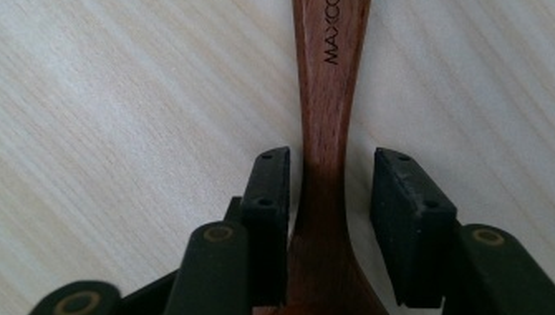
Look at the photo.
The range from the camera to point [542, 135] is 11.0 centimetres.
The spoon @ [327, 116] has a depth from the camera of 8.8 centimetres.
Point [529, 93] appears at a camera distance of 10.9 centimetres.
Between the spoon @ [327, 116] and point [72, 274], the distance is 10.1 centimetres.
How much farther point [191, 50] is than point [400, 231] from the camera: 3.6 centimetres.
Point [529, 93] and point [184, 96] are 10.9 centimetres apart.
